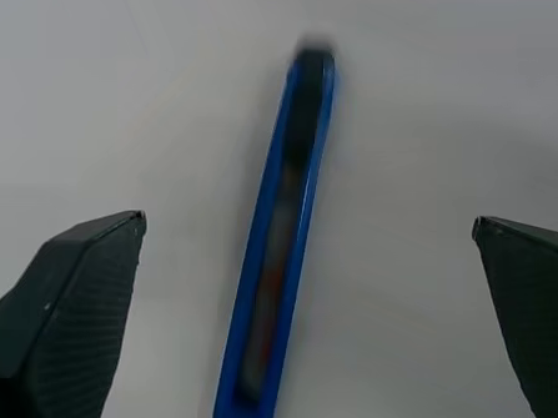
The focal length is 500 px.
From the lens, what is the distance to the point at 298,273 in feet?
0.460

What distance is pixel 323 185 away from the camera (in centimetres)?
15.1

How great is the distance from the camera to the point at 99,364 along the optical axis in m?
0.077

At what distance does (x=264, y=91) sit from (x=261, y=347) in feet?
0.273

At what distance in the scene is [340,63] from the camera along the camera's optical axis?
0.551ft

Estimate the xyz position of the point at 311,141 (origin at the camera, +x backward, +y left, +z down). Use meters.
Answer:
(-0.151, -0.010, -0.021)

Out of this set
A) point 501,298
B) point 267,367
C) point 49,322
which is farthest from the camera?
point 267,367

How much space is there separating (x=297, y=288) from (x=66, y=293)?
8.1 cm

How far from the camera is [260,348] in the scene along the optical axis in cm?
13.1

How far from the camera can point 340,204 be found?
0.486 feet

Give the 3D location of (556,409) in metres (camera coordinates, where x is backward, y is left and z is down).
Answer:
(-0.074, -0.042, 0.030)

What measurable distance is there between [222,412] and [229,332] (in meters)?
0.020

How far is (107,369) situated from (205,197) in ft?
0.246

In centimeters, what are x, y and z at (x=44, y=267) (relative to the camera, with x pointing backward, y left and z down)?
(-6.9, 3.3, 0.8)

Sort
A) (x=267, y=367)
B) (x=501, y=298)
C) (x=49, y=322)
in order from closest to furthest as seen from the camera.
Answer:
(x=49, y=322)
(x=501, y=298)
(x=267, y=367)

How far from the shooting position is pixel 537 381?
79 millimetres

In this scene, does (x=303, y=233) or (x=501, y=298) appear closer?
(x=501, y=298)

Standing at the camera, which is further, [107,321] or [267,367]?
[267,367]

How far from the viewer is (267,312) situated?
135 mm

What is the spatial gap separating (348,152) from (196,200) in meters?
0.050

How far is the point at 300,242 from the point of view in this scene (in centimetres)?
14.2

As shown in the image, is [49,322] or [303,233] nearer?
[49,322]

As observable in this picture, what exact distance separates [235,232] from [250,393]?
4.5 cm
